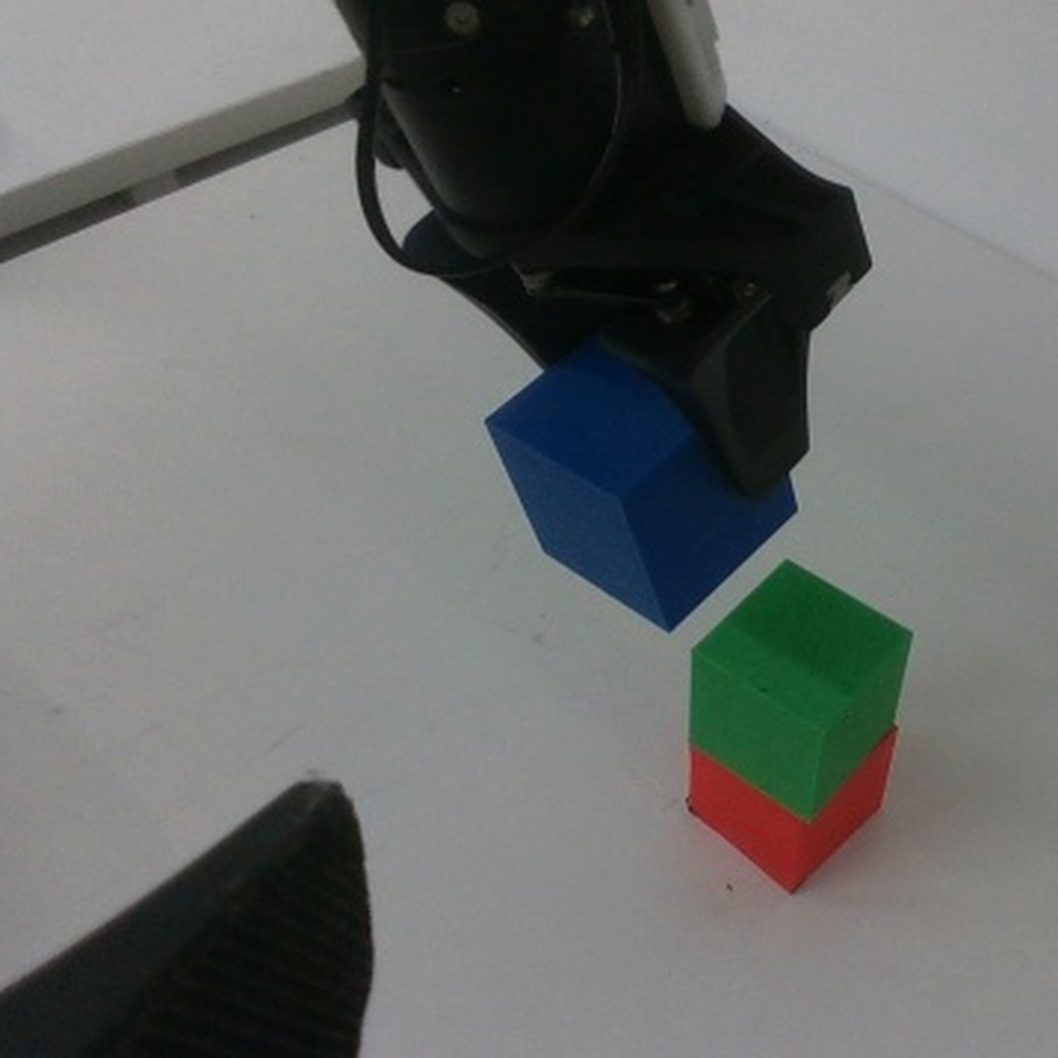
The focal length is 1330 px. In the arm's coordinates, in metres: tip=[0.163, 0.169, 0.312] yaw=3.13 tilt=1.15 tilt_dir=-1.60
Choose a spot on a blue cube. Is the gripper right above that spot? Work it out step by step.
Blue cube: pixel (639, 515)
Spot straight below the gripper: below the image
Offset right in the image ~ -0.018 m
Offset up in the image ~ 0.153 m
Image right, in the arm's axes = (cos(yaw), sin(yaw)) = (cos(3.13), sin(3.13)) = (-1.000, 0.012)
Image up, in the arm's axes = (-sin(yaw), cos(yaw)) = (-0.012, -1.000)
Move = offset right * image right + offset up * image up = -0.018 * (-1.000, 0.012) + 0.153 * (-0.012, -1.000) = (0.016, -0.153) m
Goal = tip + move = (0.163, 0.169) + (0.016, -0.153) = (0.179, 0.016) m
Distance to move = sqrt(0.016**2 + (-0.153)**2) = 0.154 m
Lined up (within 0.02 m)? 0.154 >= 0.02, so no
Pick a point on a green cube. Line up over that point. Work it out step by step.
Green cube: pixel (799, 666)
Spot straight below the gripper: below the image
Offset right in the image ~ 0.032 m
Offset up in the image ~ 0.203 m
Image right, in the arm's axes = (cos(yaw), sin(yaw)) = (cos(3.13), sin(3.13)) = (-1.000, 0.012)
Image up, in the arm's axes = (-sin(yaw), cos(yaw)) = (-0.012, -1.000)
Move = offset right * image right + offset up * image up = 0.032 * (-1.000, 0.012) + 0.203 * (-0.012, -1.000) = (-0.034, -0.203) m
Goal = tip + move = (0.163, 0.169) + (-0.034, -0.203) = (0.129, -0.034) m
Distance to move = sqrt((-0.034)**2 + (-0.203)**2) = 0.206 m
Lined up already (within 0.02 m)? 0.206 >= 0.02, so no
